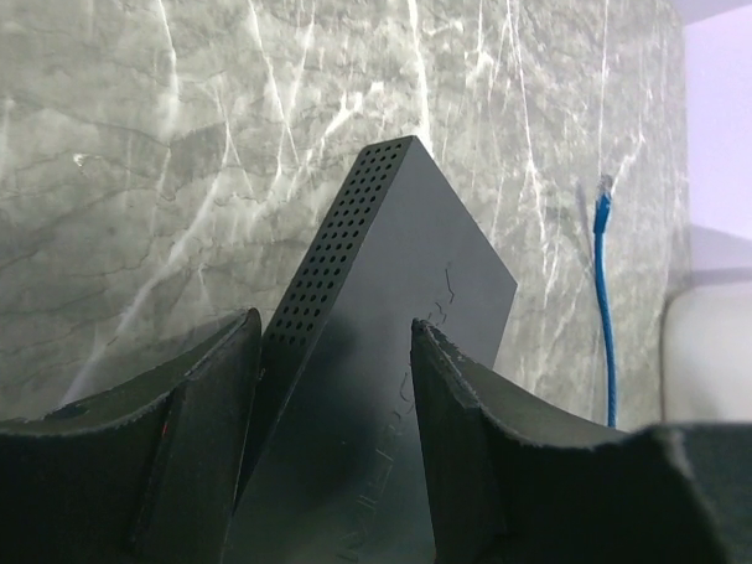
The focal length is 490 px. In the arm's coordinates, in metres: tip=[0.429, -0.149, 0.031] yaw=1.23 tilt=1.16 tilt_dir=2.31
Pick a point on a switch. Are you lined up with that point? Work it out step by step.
Switch: pixel (394, 304)
Spot straight below the gripper: (334, 327)
Error right in the image ~ 0.025 m
Error up in the image ~ 0.008 m
Image right, in the arm's axes = (cos(yaw), sin(yaw)) = (cos(1.23), sin(1.23)) = (0.334, 0.942)
Image up, in the arm's axes = (-sin(yaw), cos(yaw)) = (-0.942, 0.334)
Move = error right * image right + error up * image up = 0.025 * (0.334, 0.942) + 0.008 * (-0.942, 0.334) = (0.001, 0.026) m
Goal = tip + move = (0.429, -0.149) + (0.001, 0.026) = (0.430, -0.123) m
Distance to move = sqrt(0.001**2 + 0.026**2) = 0.026 m
Lined up (within 0.02 m)? 0.026 >= 0.02, so no
